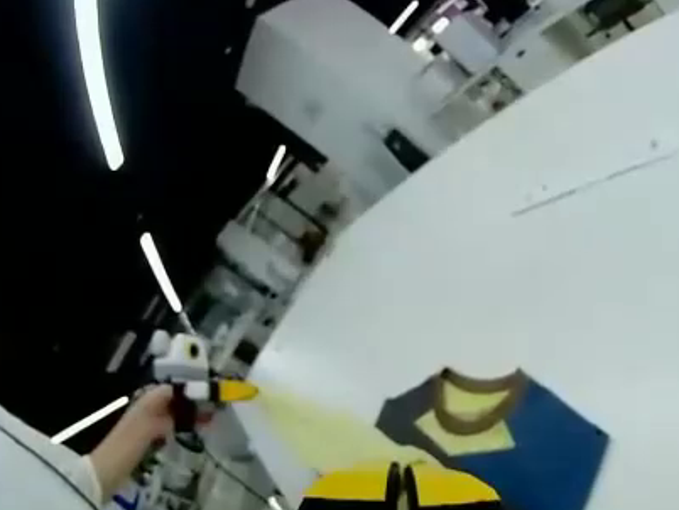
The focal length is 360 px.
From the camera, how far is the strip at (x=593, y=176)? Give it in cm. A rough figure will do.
40 cm
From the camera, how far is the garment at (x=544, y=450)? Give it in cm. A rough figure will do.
22 cm
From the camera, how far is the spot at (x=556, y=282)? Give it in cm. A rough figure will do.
34 cm
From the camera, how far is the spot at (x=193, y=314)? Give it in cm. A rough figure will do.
562 cm
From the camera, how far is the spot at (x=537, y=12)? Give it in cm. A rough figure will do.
207 cm
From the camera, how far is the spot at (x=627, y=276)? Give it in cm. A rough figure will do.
25 cm
